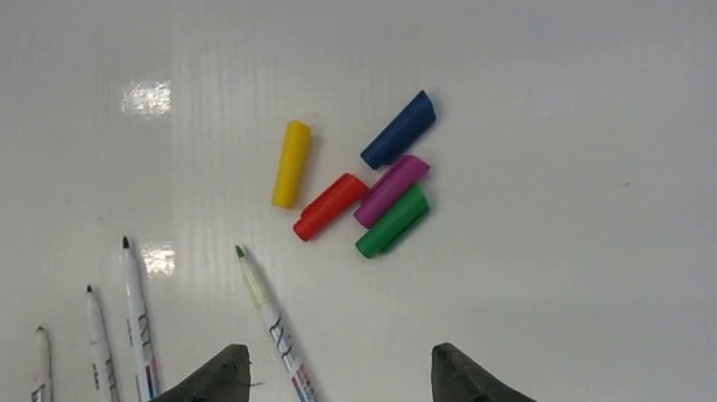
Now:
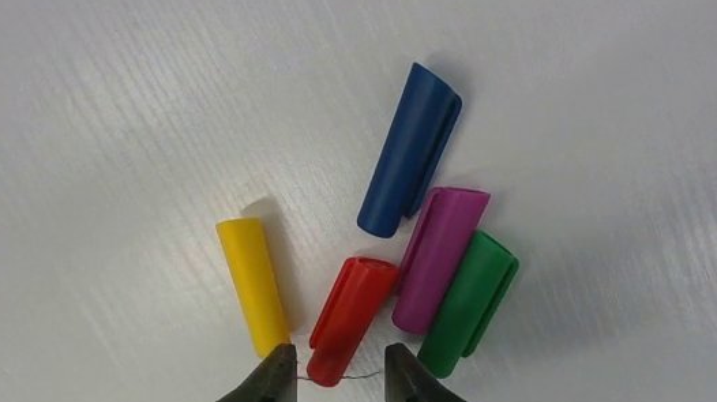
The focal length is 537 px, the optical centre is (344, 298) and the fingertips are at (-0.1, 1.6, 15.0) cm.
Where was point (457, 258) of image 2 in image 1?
[399, 194]
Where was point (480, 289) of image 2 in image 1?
[404, 216]
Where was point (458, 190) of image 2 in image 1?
[416, 158]
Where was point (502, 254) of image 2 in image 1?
[423, 201]
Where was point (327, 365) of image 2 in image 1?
[305, 227]
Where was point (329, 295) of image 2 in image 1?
[325, 189]
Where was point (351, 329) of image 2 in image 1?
[327, 212]
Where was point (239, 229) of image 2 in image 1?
[299, 130]
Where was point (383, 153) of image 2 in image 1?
[387, 127]
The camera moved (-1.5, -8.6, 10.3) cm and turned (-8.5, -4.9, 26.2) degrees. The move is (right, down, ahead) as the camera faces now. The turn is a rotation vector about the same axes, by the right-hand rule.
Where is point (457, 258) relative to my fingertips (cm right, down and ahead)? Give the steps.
In image 1: (399, 194)
Lens distortion: small
Corrected for the turn = (399, 194) rotated by (8.5, 4.9, -26.2) degrees = (375, 84)
Disparity in y = 84 - 258 = -174 px
Pixels from centre = 84 - 298 = -214 px
Depth = (focal length * move down - pixels from centre * move ahead) / disparity = (537 * (-8.6) - (-214) * 10.3) / (-174) = (-4618.2 - (-2204.2)) / (-174) = -2414 / (-174) = 13.9 cm
Right of the camera = (x - centre x) * depth / focal length = (457 - 344) * 13.9 / 537 = 2.9 cm
Down from the camera = (y - centre y) * depth / focal length = (258 - 298) * 13.9 / 537 = -1.0 cm
Offset = (right, down, depth) - fingertips = (2.9, -1.0, 13.9) - (-0.1, 1.6, 15.0) = (3.0, -2.6, -1.1) cm
Between the fingers? no
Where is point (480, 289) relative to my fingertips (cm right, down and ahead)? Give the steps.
In image 1: (404, 216)
Lens distortion: small
Corrected for the turn = (404, 216) rotated by (8.5, 4.9, -26.2) degrees = (389, 104)
Disparity in y = 104 - 289 = -185 px
Pixels from centre = 104 - 298 = -194 px
Depth = (focal length * move down - pixels from centre * move ahead) / disparity = (537 * (-8.6) - (-194) * 10.3) / (-185) = (-4618.2 - (-1998.2)) / (-185) = -2620 / (-185) = 14.2 cm
Right of the camera = (x - centre x) * depth / focal length = (480 - 344) * 14.2 / 537 = 3.6 cm
Down from the camera = (y - centre y) * depth / focal length = (289 - 298) * 14.2 / 537 = -0.2 cm
Offset = (right, down, depth) - fingertips = (3.6, -0.2, 14.2) - (-0.1, 1.6, 15.0) = (3.7, -1.8, -0.8) cm
Between the fingers? maybe
